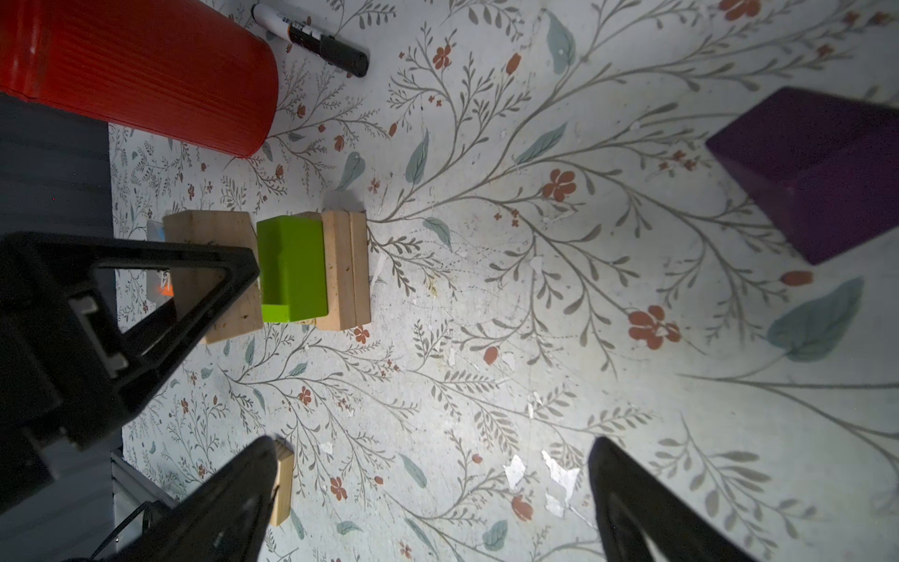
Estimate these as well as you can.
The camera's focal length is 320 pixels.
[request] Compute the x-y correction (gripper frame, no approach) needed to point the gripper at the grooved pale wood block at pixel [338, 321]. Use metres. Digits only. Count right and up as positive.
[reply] (-0.060, -0.031)
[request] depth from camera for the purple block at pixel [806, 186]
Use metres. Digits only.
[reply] 0.098
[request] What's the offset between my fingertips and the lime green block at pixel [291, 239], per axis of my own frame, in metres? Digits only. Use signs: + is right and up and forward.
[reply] (-0.083, +0.020, +0.117)
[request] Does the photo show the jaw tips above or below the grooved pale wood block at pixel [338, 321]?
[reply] below
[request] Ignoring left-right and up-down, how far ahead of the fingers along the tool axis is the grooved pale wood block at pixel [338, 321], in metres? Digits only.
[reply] 0.111
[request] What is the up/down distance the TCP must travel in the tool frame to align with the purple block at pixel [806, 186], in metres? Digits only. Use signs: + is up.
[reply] +0.066
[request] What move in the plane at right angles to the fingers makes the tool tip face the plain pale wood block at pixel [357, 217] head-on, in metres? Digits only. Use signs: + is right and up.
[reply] (-0.051, +0.021)
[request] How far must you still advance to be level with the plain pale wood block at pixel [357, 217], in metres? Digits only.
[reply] 0.155
